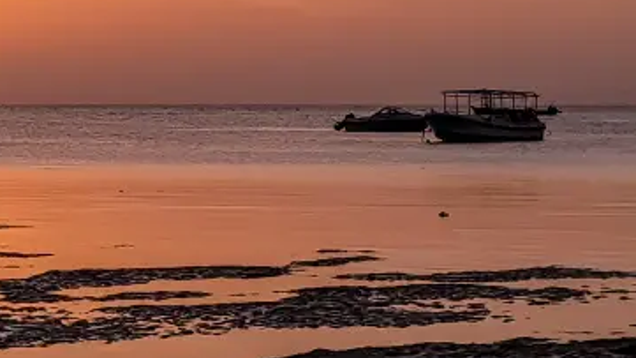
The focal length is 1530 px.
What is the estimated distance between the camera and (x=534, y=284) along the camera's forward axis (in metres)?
27.6

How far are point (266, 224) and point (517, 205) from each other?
11.8 m

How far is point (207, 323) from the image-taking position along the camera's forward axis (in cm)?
2214

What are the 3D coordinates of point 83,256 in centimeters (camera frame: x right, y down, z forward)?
(-497, 165, 3226)

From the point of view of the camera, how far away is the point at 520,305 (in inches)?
966

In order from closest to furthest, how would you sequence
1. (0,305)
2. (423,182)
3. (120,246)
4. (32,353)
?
(32,353), (0,305), (120,246), (423,182)

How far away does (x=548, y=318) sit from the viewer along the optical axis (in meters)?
23.0

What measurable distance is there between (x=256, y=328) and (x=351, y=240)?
15.3m

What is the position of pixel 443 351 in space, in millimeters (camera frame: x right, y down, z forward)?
(1563, 2168, 19417)

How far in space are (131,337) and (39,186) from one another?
145 feet

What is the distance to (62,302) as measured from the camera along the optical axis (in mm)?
24469

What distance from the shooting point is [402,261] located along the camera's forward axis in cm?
3172

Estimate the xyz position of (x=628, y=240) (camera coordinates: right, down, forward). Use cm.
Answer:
(731, 146, 3697)

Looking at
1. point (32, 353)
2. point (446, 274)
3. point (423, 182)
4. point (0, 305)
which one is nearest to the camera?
point (32, 353)

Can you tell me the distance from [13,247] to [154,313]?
39.8ft

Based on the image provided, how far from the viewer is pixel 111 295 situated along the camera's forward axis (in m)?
25.5

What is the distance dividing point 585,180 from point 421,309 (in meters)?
45.1

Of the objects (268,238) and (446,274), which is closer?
(446,274)

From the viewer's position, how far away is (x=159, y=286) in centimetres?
2690

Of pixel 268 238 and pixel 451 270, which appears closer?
pixel 451 270

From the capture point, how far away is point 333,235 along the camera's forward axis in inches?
1512

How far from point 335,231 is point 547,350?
1999 cm
